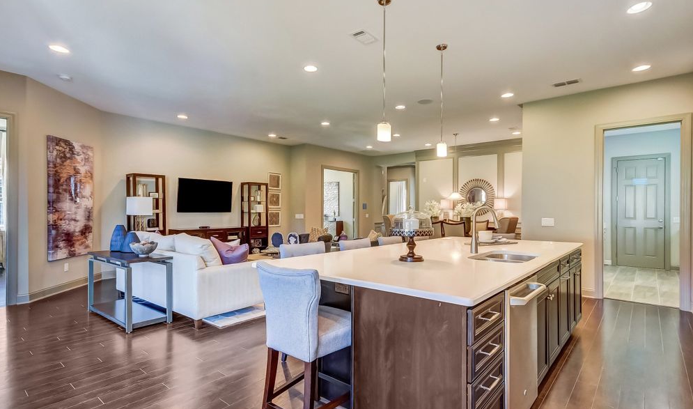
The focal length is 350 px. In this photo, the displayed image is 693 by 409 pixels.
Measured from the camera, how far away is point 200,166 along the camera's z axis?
7352mm

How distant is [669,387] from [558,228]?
114 inches

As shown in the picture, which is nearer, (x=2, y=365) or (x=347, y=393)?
(x=347, y=393)

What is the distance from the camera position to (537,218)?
17.0 ft

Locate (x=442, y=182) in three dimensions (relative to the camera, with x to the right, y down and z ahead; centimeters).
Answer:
(266, -60, 957)

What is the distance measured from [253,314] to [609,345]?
140 inches

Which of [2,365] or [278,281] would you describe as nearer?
[278,281]

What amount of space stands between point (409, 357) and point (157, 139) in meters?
6.69

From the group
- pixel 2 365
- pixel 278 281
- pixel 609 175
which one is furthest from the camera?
pixel 609 175

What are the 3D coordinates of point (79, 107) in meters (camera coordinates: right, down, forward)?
(-4.20, -1.53, 5.50)

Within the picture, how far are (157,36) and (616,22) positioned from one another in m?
4.15

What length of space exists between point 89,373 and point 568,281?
12.9 feet

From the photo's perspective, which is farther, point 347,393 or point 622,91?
point 622,91

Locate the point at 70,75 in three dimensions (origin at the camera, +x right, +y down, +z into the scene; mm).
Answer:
(-3438, -1607, 4352)

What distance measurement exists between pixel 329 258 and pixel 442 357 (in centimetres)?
122

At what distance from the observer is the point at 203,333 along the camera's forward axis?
3.45m

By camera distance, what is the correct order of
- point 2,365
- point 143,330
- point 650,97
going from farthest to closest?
1. point 650,97
2. point 143,330
3. point 2,365

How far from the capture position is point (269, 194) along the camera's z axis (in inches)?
336

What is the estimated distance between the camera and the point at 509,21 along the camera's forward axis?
2.98m

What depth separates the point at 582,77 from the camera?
13.9 ft

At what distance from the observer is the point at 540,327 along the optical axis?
2293mm

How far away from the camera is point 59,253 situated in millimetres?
5049

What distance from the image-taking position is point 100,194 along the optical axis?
19.8ft
